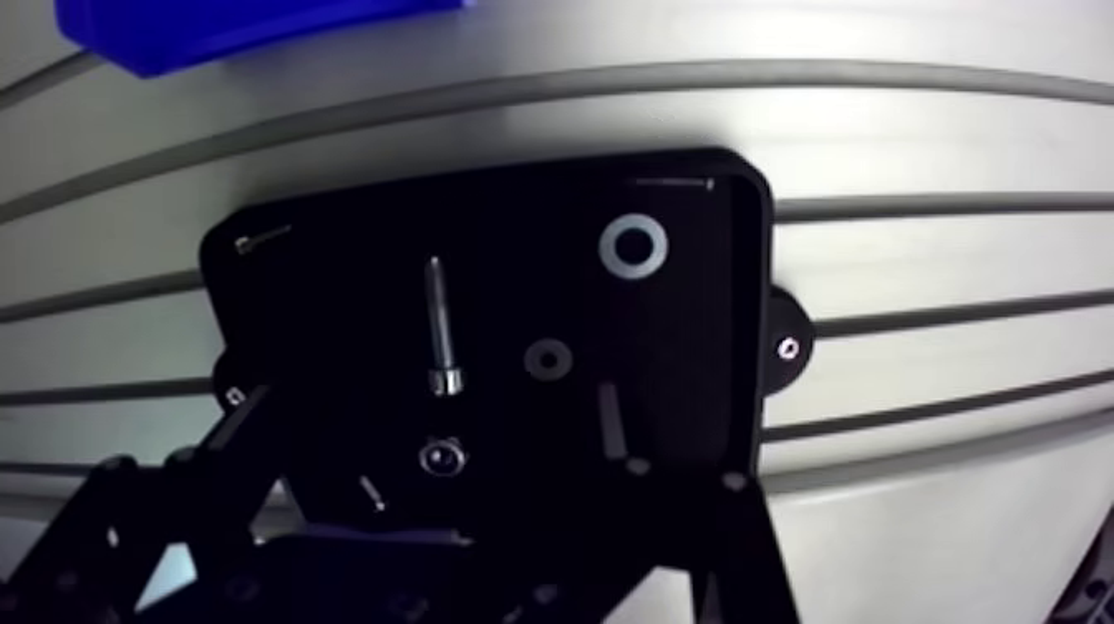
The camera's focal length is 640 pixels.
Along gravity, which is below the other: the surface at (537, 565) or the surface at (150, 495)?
surface at (150, 495)

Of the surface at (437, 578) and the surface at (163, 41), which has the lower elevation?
surface at (163, 41)

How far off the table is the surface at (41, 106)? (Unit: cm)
0.0

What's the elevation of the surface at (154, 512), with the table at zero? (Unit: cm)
12.5

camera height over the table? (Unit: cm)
20.9

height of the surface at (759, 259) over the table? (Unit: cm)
1.9

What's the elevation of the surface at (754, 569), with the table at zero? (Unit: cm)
14.4

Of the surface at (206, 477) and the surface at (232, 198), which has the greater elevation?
surface at (206, 477)

